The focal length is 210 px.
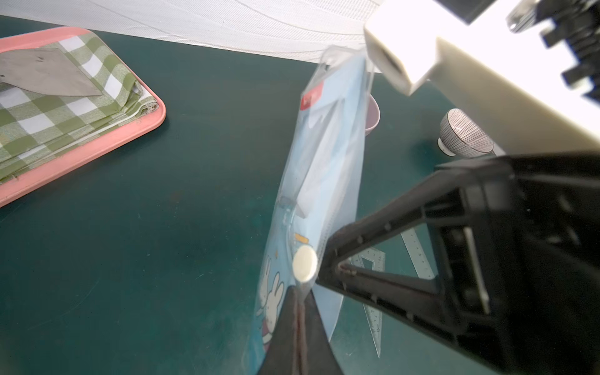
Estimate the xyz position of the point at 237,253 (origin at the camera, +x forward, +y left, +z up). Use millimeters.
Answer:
(254, 72, -81)

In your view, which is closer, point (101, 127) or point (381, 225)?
point (381, 225)

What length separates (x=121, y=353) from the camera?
7.45 inches

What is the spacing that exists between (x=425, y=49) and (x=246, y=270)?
24.9 cm

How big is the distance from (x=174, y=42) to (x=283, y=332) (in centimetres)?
48.3

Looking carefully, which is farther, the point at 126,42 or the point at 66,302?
the point at 126,42

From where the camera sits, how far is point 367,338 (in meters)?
0.25

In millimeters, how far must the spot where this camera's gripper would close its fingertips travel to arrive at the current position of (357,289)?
28

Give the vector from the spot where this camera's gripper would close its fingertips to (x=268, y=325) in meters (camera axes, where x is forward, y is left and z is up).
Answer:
(0.006, 0.014, -0.014)

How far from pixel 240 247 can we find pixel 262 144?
154 mm

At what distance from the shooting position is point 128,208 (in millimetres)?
243

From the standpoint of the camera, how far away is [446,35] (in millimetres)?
61

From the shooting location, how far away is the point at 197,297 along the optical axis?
0.22 m

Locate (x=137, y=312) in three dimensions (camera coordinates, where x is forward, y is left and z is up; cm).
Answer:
(20.5, 15.6, -11.9)

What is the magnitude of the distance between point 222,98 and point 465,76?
360 millimetres

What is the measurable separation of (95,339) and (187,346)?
79 mm

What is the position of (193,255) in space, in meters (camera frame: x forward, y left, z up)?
(0.240, 0.118, -0.078)

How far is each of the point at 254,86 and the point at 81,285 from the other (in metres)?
0.35

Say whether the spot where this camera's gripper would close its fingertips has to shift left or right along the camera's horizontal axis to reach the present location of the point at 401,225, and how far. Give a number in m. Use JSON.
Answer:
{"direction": "right", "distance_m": 0.041}

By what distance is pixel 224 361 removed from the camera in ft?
0.68

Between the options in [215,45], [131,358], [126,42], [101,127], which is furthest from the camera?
[215,45]

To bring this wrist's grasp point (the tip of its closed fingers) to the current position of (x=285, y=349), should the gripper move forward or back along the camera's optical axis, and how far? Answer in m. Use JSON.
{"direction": "back", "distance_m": 0.033}

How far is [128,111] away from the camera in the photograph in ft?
0.94

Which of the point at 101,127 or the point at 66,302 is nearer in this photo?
the point at 66,302

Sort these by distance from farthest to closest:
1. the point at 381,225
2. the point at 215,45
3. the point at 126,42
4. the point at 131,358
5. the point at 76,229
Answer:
the point at 215,45, the point at 126,42, the point at 76,229, the point at 131,358, the point at 381,225

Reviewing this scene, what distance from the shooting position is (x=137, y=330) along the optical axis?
0.651 ft

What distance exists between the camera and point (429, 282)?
83mm
